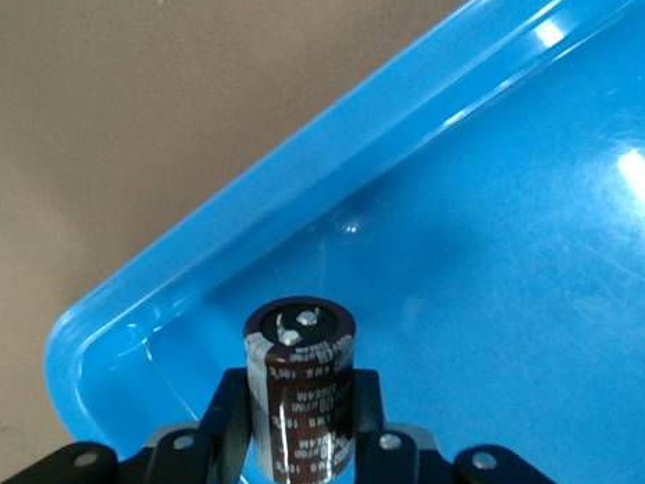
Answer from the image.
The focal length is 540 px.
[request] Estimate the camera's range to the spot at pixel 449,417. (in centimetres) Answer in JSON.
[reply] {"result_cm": 18.8}
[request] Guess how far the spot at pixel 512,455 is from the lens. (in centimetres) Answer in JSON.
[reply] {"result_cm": 11.3}
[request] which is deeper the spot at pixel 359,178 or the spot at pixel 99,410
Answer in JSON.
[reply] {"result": "spot at pixel 99,410"}
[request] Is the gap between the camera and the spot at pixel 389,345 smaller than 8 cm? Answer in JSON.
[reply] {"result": false}
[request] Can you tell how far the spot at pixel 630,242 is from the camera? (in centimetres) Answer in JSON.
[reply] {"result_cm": 15.5}
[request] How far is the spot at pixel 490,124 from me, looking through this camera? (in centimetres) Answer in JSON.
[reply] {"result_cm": 15.4}
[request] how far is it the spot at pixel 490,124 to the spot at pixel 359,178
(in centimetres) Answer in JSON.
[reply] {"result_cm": 4.1}
